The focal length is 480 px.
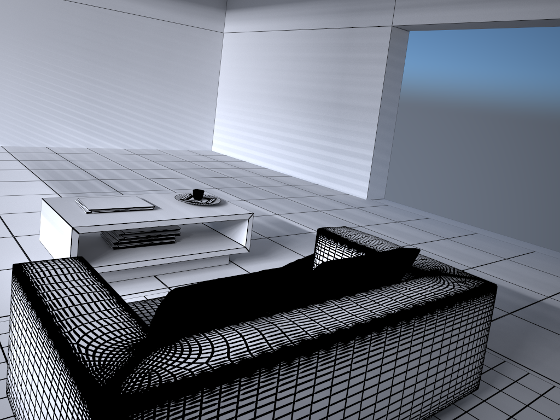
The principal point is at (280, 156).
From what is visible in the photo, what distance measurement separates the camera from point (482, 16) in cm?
508

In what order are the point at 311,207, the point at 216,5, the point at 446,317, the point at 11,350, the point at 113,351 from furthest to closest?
1. the point at 216,5
2. the point at 311,207
3. the point at 446,317
4. the point at 11,350
5. the point at 113,351

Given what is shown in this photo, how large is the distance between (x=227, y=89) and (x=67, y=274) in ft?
24.4

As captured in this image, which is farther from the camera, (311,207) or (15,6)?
(15,6)

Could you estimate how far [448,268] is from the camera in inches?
82.9

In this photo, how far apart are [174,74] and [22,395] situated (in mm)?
7418

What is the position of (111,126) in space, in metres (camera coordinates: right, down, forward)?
(-2.77, -0.50, 7.95)

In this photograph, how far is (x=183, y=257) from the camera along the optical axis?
9.94 ft

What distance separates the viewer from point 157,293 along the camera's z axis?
9.12 ft

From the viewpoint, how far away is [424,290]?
5.94 ft

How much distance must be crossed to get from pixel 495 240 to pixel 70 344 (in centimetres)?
469

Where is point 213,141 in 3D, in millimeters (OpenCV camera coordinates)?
(-1280, -277, 9212)

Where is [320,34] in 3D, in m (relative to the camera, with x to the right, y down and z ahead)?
(0.58, -1.76, 6.98)

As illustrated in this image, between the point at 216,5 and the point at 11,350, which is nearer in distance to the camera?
the point at 11,350

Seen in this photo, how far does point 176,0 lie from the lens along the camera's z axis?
827cm

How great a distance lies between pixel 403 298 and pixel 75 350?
109 centimetres

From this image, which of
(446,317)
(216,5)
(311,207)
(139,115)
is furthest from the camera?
(216,5)

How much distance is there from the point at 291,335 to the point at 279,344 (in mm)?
62

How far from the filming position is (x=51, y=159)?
640 centimetres

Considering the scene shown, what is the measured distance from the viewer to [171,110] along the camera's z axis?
8.58 metres

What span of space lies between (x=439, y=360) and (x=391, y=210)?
4.11 meters

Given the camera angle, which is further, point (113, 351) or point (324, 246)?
point (324, 246)

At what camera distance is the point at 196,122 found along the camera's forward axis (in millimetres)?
8932
